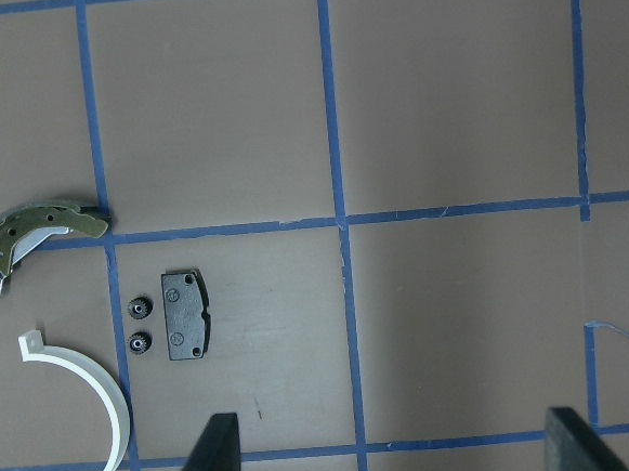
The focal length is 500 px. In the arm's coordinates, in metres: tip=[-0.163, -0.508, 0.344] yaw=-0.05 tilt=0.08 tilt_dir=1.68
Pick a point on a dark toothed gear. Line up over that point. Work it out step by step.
Dark toothed gear: at (141, 306)
Spot straight below the gripper: (369, 286)
Offset right in the picture ≈ -0.232 m
Offset up in the picture ≈ -0.016 m
Picture right, in the arm's axes = (cos(yaw), sin(yaw)) = (cos(-0.05), sin(-0.05)) = (0.999, -0.050)
Picture up, in the arm's axes = (-sin(yaw), cos(yaw)) = (0.050, 0.999)
Move = offset right × picture right + offset up × picture up = -0.232 × (0.999, -0.050) + (-0.016) × (0.050, 0.999) = (-0.233, -0.004) m
Goal = tip + move = (-0.163, -0.508) + (-0.233, -0.004) = (-0.396, -0.512) m
Length of the move = √((-0.233)² + (-0.004)²) = 0.233 m
Already lined up (within 0.02 m)? 0.233 ≥ 0.02, so no
